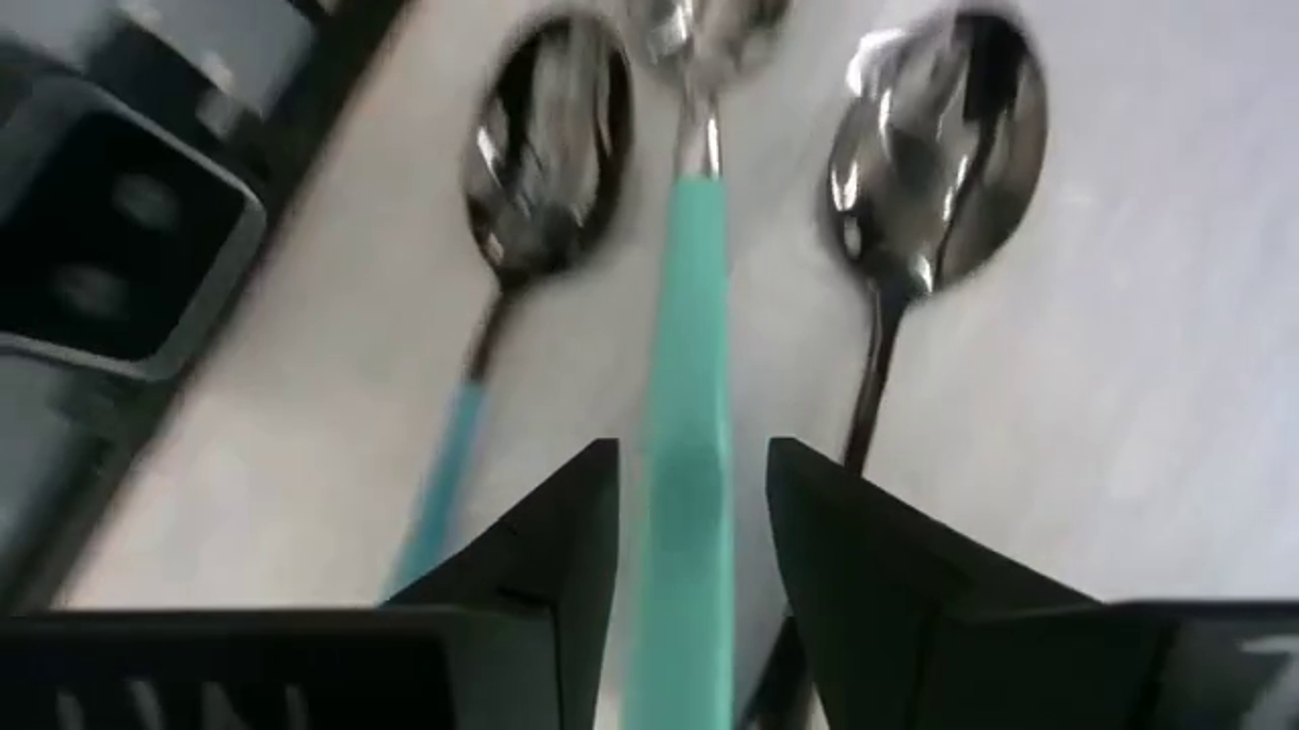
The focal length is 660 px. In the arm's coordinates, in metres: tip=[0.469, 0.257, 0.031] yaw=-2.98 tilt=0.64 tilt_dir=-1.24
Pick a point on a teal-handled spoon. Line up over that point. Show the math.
Teal-handled spoon: at (687, 386)
Spot straight below the gripper: (715, 478)
Gap right in the picture ≈ -0.005 m
Gap up in the picture ≈ 0.017 m
Picture right, in the arm's axes = (cos(yaw), sin(yaw)) = (cos(-2.98), sin(-2.98)) = (-0.987, -0.161)
Picture up, in the arm's axes = (-sin(yaw), cos(yaw)) = (0.161, -0.987)
Move = gap right × picture right + gap up × picture up = -0.005 × (-0.987, -0.161) + 0.017 × (0.161, -0.987) = (0.008, -0.016) m
Target = tip + move = (0.469, 0.257) + (0.008, -0.016) = (0.477, 0.241) m
Length of the move = √(0.008² + (-0.016)²) = 0.018 m
Lined up before the move (within 0.02 m)? 0.018 < 0.02, so yes
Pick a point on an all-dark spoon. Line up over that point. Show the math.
All-dark spoon: at (924, 183)
Spot straight below the gripper: (715, 478)
Gap right in the picture ≈ 0.039 m
Gap up in the picture ≈ 0.051 m
Picture right, in the arm's axes = (cos(yaw), sin(yaw)) = (cos(-2.98), sin(-2.98)) = (-0.987, -0.161)
Picture up, in the arm's axes = (-sin(yaw), cos(yaw)) = (0.161, -0.987)
Move = gap right × picture right + gap up × picture up = 0.039 × (-0.987, -0.161) + 0.051 × (0.161, -0.987) = (-0.030, -0.057) m
Target = tip + move = (0.469, 0.257) + (-0.030, -0.057) = (0.439, 0.200) m
Length of the move = √((-0.030)² + (-0.057)²) = 0.064 m
Lined up before the move (within 0.02 m)? 0.064 ≥ 0.02, so no
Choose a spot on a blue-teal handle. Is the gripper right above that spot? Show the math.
Blue-teal handle: at (445, 483)
Spot straight below the gripper: (715, 478)
Gap right in the picture ≈ -0.051 m
Gap up in the picture ≈ 0.000 m
Picture right, in the arm's axes = (cos(yaw), sin(yaw)) = (cos(-2.98), sin(-2.98)) = (-0.987, -0.161)
Picture up, in the arm's axes = (-sin(yaw), cos(yaw)) = (0.161, -0.987)
Move = gap right × picture right + gap up × picture up = -0.051 × (-0.987, -0.161) + 0.000 × (0.161, -0.987) = (0.050, 0.008) m
Target = tip + move = (0.469, 0.257) + (0.050, 0.008) = (0.519, 0.265) m
Length of the move = √(0.050² + 0.008²) = 0.051 m
Lined up (within 0.02 m)? 0.051 ≥ 0.02, so no
